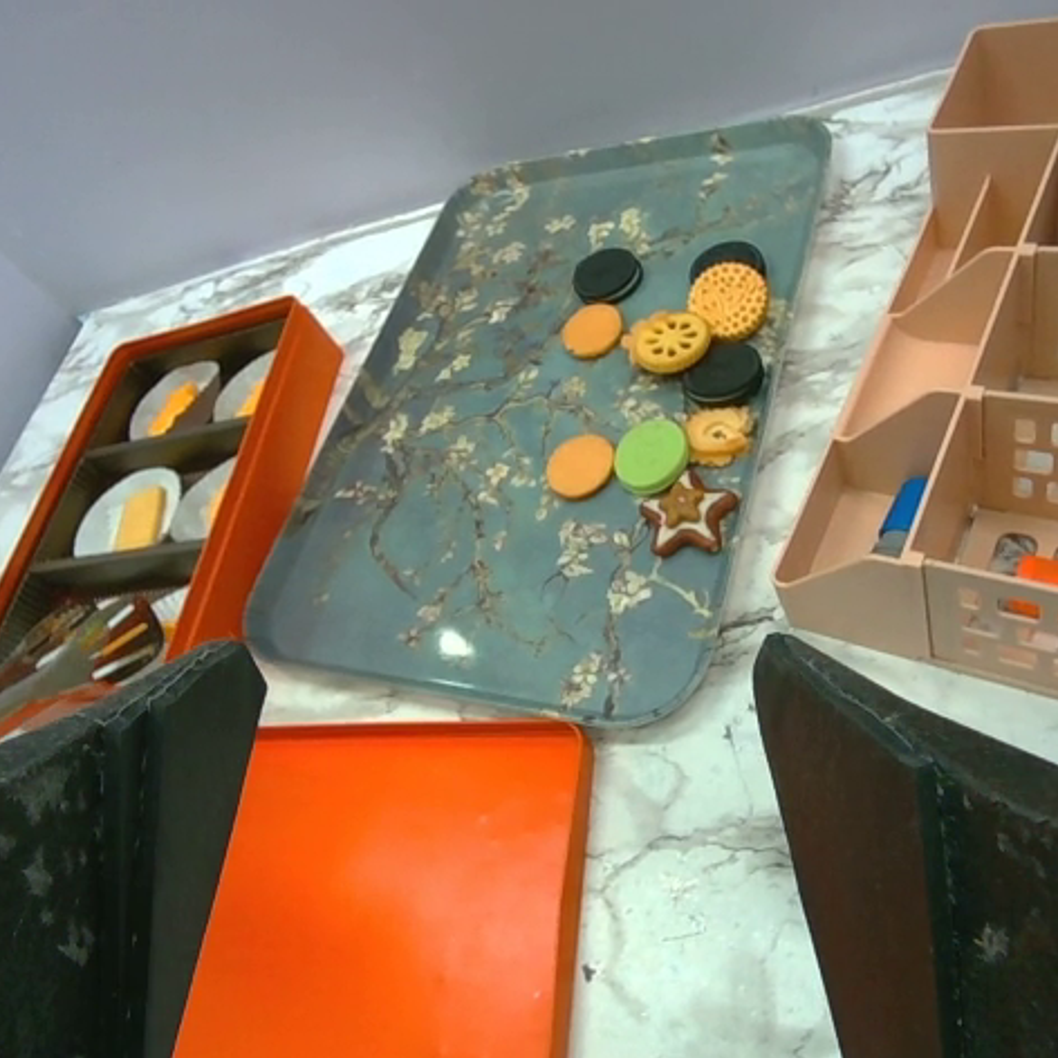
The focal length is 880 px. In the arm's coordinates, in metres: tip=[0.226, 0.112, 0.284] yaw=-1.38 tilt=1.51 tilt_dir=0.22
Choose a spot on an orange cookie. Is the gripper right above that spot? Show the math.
Orange cookie: at (581, 465)
Going straight down, the gripper lands at: (791, 957)
Error right in the picture ≈ -0.070 m
Error up in the picture ≈ 0.270 m
Picture right, in the arm's axes = (cos(yaw), sin(yaw)) = (cos(-1.38), sin(-1.38)) = (0.190, -0.982)
Picture up, in the arm's axes = (-sin(yaw), cos(yaw)) = (0.982, 0.190)
Move = error right · picture right + error up · picture up = -0.070 · (0.190, -0.982) + 0.270 · (0.982, 0.190) = (0.252, 0.120) m
Goal = tip + move = (0.226, 0.112) + (0.252, 0.120) = (0.478, 0.232) m
Distance to move = √(0.252² + 0.120²) = 0.279 m
Lined up (within 0.02 m)? 0.279 ≥ 0.02, so no
